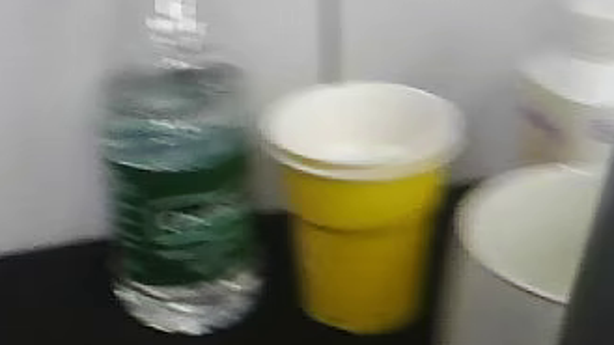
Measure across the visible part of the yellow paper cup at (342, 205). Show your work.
Physical span ≈ 9.8 cm
Edges: (314, 318), (374, 83)
Apparent span = sqrt((374 - 314)^2 + (318 - 83)^2) = 243 px
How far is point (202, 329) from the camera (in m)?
0.359
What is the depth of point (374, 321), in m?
0.352
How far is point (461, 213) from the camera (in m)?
0.433
